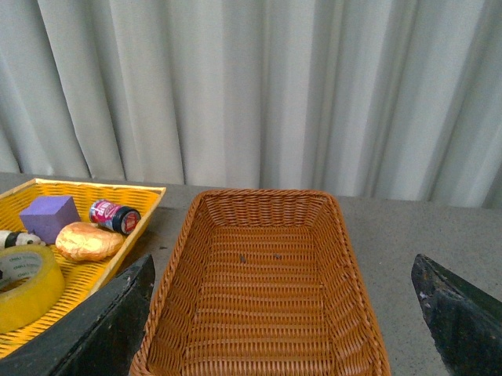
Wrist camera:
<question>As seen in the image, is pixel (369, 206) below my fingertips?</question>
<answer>No</answer>
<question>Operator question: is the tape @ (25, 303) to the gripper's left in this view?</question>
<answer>Yes</answer>
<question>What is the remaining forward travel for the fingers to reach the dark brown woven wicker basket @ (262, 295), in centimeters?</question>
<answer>21.2</answer>
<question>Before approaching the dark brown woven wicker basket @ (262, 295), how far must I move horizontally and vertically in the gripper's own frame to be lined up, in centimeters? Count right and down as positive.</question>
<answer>[0.6, 25.5]</answer>
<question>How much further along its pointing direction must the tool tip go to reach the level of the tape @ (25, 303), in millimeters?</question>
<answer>176</answer>
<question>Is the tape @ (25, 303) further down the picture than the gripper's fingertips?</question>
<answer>Yes</answer>
